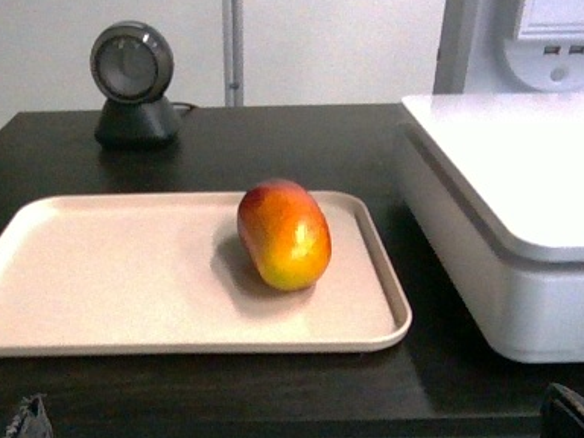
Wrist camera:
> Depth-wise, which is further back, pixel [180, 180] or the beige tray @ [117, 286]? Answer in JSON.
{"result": "pixel [180, 180]"}
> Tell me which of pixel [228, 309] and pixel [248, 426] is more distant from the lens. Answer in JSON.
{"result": "pixel [228, 309]"}
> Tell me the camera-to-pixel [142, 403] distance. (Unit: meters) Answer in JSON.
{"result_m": 0.336}
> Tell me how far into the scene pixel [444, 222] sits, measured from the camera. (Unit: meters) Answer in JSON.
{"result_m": 0.433}
